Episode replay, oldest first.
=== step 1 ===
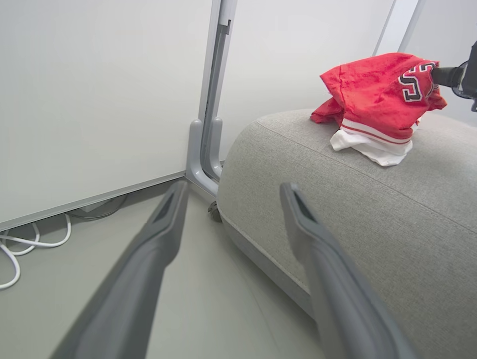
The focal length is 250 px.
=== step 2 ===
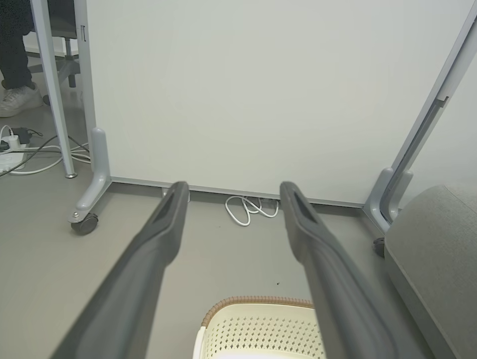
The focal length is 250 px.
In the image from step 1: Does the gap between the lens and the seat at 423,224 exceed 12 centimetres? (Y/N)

Y

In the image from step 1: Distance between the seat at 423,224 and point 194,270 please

44.5 centimetres

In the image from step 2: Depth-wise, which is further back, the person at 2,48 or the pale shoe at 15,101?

The pale shoe

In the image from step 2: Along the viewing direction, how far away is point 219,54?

62.6 centimetres

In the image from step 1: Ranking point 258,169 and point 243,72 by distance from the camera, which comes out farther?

Point 243,72

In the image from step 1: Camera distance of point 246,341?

44.9 centimetres

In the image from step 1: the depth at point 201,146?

77.5 centimetres

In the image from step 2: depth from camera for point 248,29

59.6 centimetres

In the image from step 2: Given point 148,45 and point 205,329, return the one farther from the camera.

Point 148,45

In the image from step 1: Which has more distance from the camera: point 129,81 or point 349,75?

Point 129,81

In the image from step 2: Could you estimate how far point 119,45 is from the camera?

60.6 centimetres

